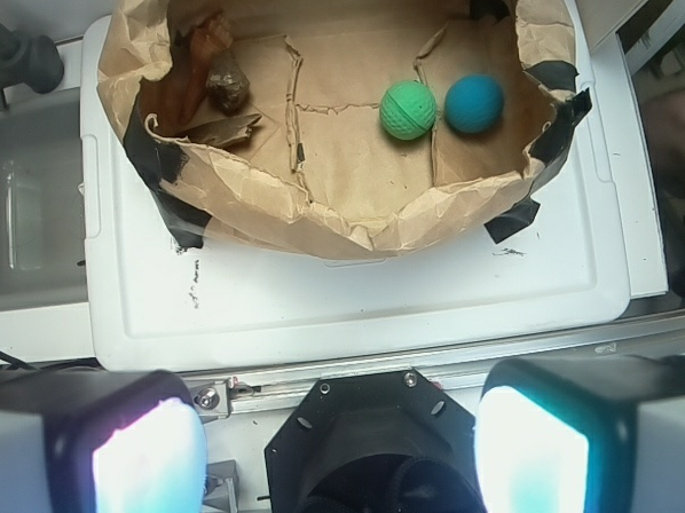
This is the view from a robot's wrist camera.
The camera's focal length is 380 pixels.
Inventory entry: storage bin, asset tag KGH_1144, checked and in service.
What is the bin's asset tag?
The bin's asset tag is KGH_1144.
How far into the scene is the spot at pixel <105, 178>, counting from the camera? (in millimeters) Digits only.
283
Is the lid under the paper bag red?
No, the lid under the paper bag is white.
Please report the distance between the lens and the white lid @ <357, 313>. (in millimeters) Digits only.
280
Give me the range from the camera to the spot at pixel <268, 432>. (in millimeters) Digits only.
271
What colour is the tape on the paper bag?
Black
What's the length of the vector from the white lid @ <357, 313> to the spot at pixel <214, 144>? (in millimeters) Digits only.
162
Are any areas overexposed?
Yes, the bright glowing areas near the bottom
